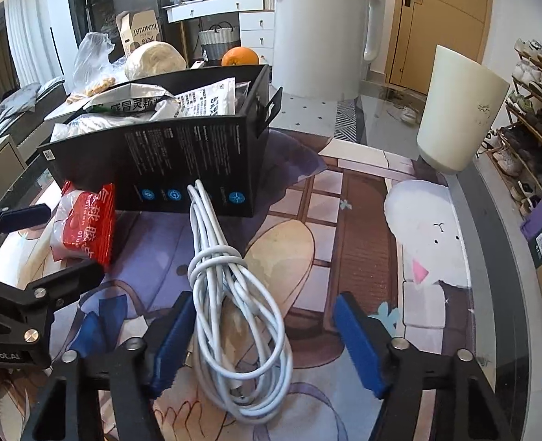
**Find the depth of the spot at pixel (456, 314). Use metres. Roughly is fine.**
about 0.11m

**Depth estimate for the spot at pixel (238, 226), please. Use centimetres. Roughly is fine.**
about 16cm

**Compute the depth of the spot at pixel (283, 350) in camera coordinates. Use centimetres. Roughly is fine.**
about 10cm

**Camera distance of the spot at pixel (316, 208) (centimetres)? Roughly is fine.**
about 17cm

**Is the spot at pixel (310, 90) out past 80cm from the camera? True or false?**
false

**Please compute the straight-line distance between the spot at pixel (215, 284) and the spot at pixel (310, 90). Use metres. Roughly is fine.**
about 0.31m

